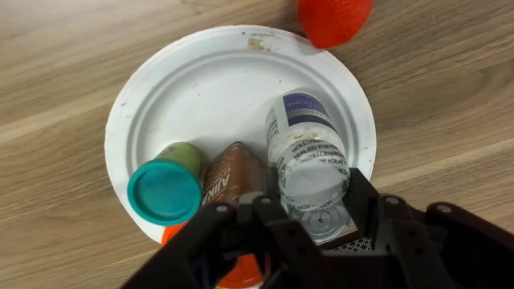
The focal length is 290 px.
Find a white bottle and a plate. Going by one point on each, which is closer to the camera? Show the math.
White bottle: pixel (306, 148), depth ~ 16.2 cm
Plate: pixel (209, 96), depth ~ 23.2 cm
Comparison: 16.2 < 23.2
Closer to the camera: white bottle
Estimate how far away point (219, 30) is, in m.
0.193
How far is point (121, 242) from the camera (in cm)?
29.7
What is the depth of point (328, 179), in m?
0.162
